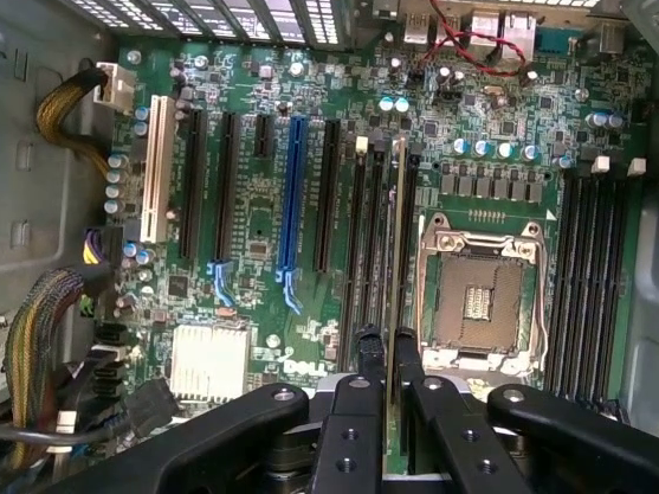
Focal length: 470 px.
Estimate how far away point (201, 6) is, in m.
0.23
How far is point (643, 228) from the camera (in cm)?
27.3
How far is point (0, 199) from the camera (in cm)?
21.3
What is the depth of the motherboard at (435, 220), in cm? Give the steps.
Real size ≈ 31.4 cm
Edge pixels: (113, 228), (637, 216)
Apparent size = √((637 - 113)² + (228 - 216)²) = 524 px
Depth = focal length × real size / apparent size = 470 × 31.4 / 524 = 28.2 cm
